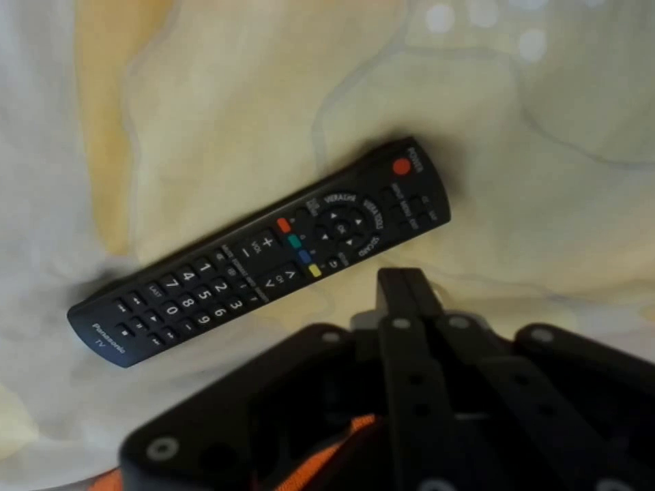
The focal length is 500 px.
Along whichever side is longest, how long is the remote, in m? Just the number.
0.210

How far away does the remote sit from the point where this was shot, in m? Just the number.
0.252

